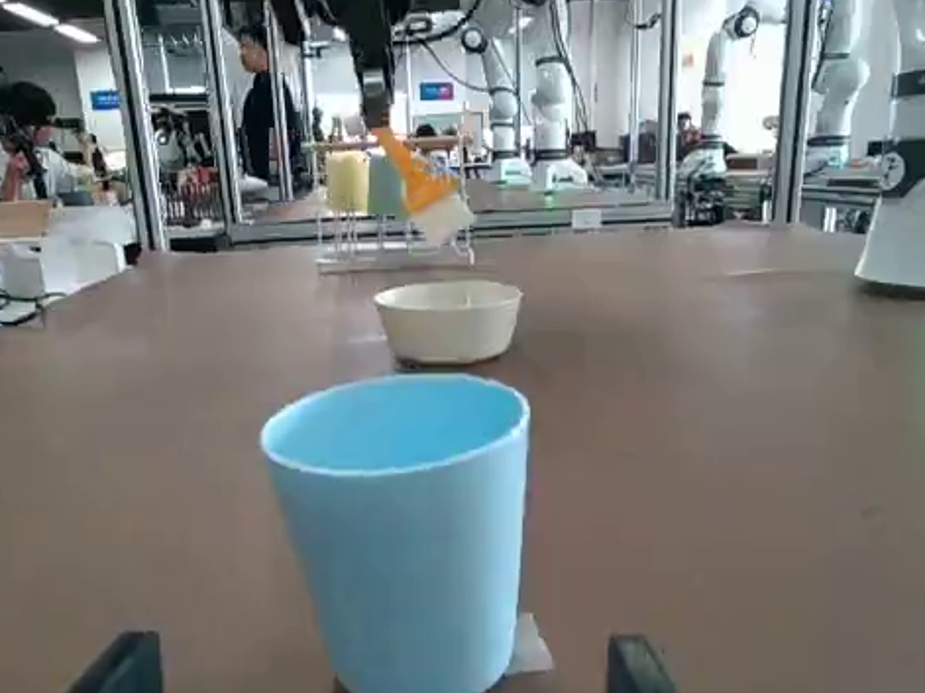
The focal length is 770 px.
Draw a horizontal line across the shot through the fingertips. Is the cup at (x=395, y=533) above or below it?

above

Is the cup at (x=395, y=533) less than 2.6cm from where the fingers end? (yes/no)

no

